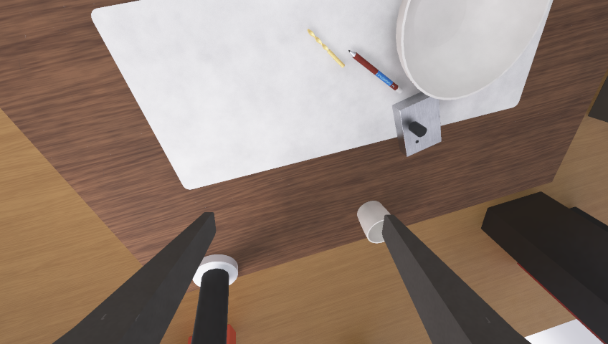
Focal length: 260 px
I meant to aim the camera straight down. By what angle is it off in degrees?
35
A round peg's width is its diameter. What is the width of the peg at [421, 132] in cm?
1.8
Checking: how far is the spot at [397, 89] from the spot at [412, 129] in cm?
6.8
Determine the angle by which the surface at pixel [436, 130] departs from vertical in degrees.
90
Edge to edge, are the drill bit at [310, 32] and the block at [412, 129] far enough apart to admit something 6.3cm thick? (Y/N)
Y
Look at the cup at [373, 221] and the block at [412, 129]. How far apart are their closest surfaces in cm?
11.9
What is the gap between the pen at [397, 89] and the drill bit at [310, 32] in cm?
1.4
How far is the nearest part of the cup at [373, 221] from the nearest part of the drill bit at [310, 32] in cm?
28.1
